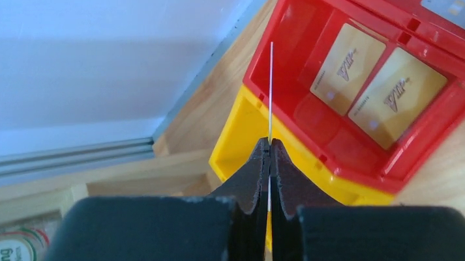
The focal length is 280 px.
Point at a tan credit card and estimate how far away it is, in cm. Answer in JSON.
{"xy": [357, 49], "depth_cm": 28.7}
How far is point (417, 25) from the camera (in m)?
0.184
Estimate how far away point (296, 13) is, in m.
0.272
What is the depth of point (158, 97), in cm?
53.6
